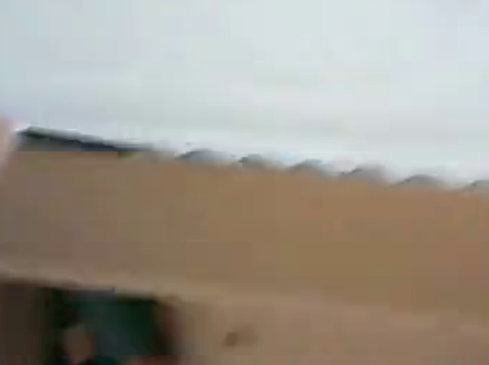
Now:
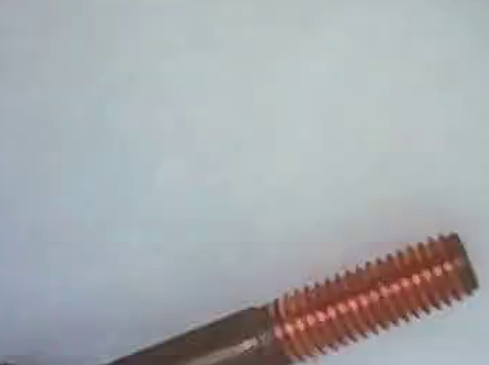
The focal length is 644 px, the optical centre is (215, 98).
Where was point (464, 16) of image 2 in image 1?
out of view
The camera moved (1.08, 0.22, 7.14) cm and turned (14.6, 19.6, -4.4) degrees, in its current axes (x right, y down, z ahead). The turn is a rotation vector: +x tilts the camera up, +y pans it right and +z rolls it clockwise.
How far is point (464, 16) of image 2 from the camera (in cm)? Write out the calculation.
In image 1: out of view, so can't triangulate
Estimated depth: about 4.8 cm
